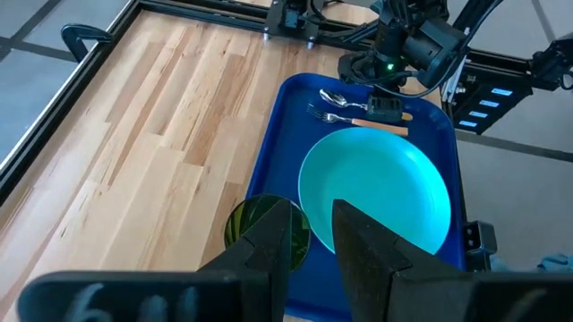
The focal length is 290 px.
Operator: Which object lies further away from the lens, point column 341, row 210 or point column 107, row 139?
Robot: Point column 107, row 139.
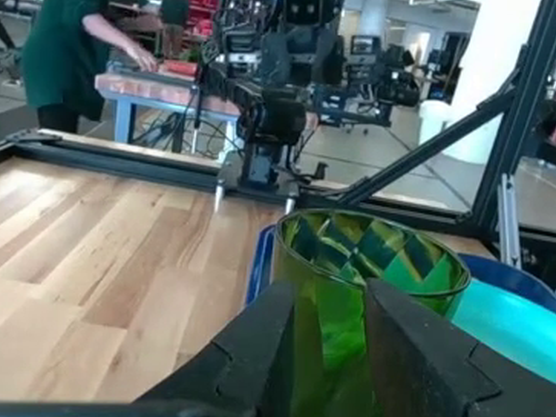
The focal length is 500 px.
Operator: Which object lies further away from the lens, point column 339, row 373 or point column 484, row 387?
Robot: Point column 339, row 373.
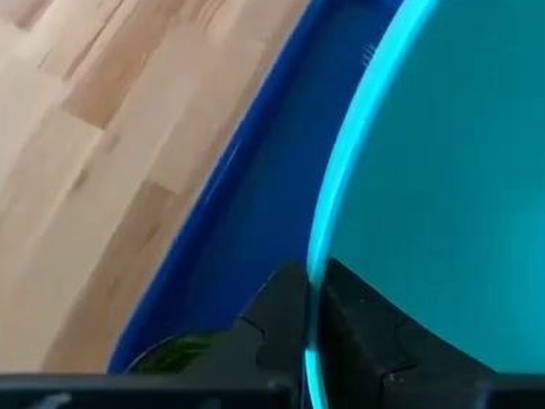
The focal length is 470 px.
Operator: Which object lies further away from the lens, point column 271, row 69 or point column 338, row 281?
Robot: Point column 271, row 69.
